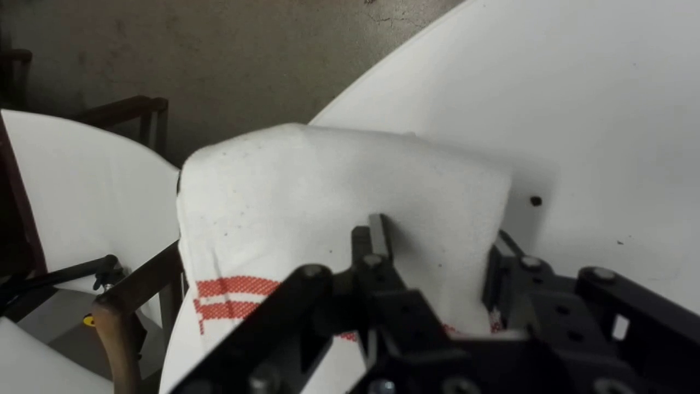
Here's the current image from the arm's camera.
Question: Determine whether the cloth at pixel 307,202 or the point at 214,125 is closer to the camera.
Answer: the cloth at pixel 307,202

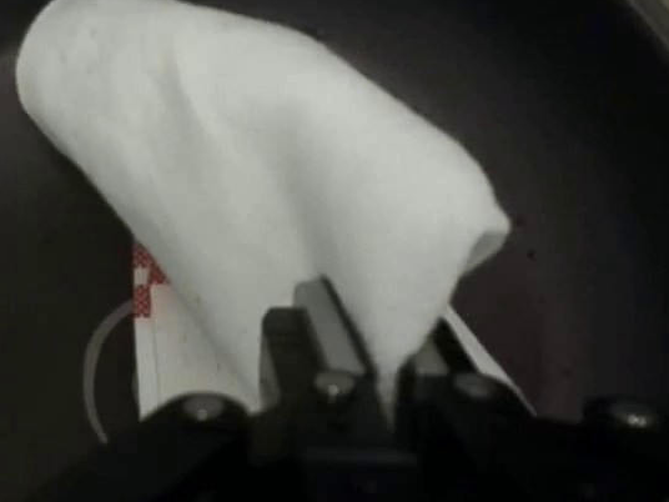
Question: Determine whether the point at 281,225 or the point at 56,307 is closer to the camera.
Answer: the point at 281,225

